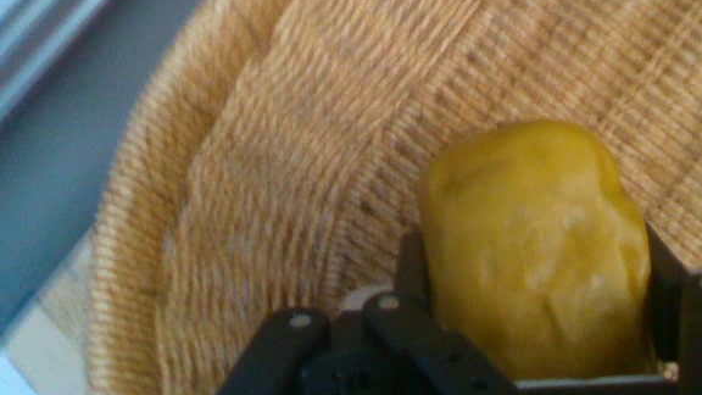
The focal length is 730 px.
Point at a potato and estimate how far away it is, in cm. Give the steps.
Pixel: (535, 245)
Endpoints: (425, 259), (649, 241)
Size in pixels = √((649 − 425)² + (259 − 241)²) = 225 px
Physical size ≈ 4.7 cm
Distance = focal length × physical size / size in pixels = 730 × 4.7 / 225 = 15.2 cm
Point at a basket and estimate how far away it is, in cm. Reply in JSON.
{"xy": [244, 217], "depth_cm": 23.2}
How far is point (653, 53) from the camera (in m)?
0.24
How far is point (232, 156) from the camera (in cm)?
22.7
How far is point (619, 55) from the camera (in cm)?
24.6
